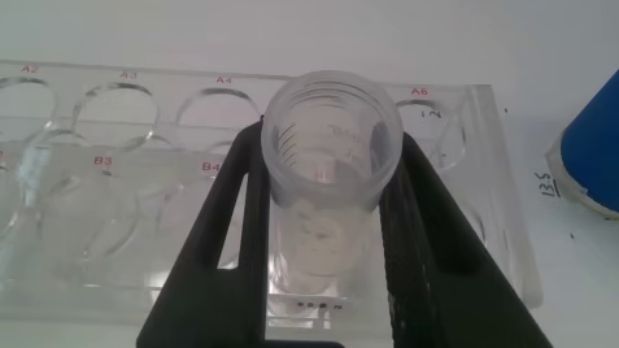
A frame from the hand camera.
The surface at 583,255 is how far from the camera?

About 0.208 m

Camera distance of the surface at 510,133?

About 0.235 m

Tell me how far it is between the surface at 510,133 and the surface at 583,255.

About 0.070 m

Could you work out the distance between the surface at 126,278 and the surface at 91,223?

About 0.030 m

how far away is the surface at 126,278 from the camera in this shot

About 0.180 m

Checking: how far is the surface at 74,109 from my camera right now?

About 0.216 m

